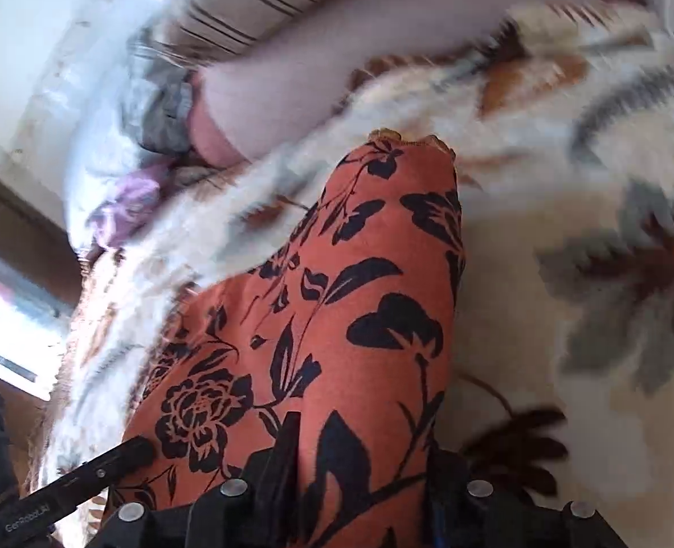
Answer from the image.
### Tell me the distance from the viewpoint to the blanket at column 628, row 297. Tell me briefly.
It's about 14.4 centimeters away.

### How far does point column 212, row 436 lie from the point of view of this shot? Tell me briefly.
Its depth is about 15.9 centimeters.

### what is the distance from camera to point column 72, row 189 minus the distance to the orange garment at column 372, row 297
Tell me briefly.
Roughly 64.4 centimeters farther from the camera.

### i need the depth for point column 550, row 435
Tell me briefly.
About 13.2 centimeters.

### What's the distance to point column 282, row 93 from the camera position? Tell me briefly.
I'd say 47.9 centimeters.

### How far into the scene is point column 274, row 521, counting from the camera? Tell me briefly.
About 6.5 centimeters from the camera.

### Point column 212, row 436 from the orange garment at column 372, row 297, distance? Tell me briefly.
It's about 11.4 centimeters.

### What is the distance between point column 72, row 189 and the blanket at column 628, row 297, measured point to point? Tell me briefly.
My estimate is 113.6 centimeters.

